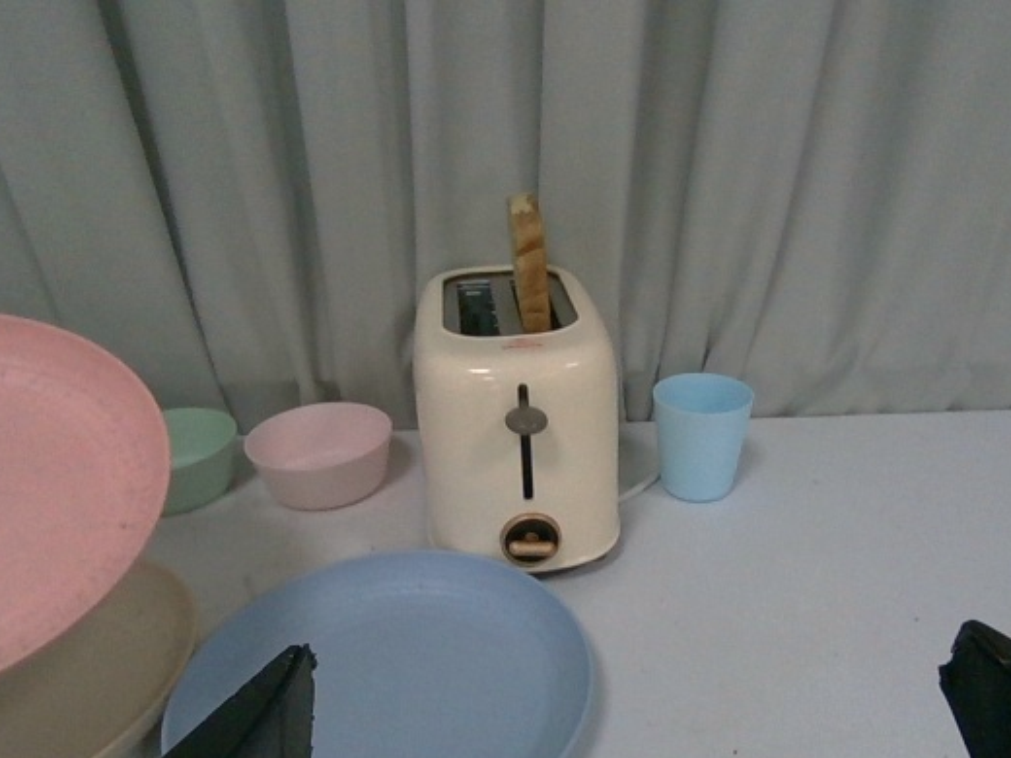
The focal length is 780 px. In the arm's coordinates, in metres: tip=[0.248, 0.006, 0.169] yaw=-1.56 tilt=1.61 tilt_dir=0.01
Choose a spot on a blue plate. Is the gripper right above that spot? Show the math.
Blue plate: at (382, 702)
Spot straight below the gripper: below the picture
Error right in the picture ≈ -0.104 m
Error up in the picture ≈ 0.249 m
Picture right, in the arm's axes = (cos(yaw), sin(yaw)) = (cos(-1.56), sin(-1.56)) = (0.011, -1.000)
Picture up, in the arm's axes = (-sin(yaw), cos(yaw)) = (1.000, 0.011)
Move = error right · picture right + error up · picture up = -0.104 · (0.011, -1.000) + 0.249 · (1.000, 0.011) = (0.248, 0.107) m
Goal = tip + move = (0.248, 0.006) + (0.248, 0.107) = (0.496, 0.113) m
Length of the move = √(0.248² + 0.107²) = 0.270 m
Lined up (within 0.02 m)? 0.270 ≥ 0.02, so no
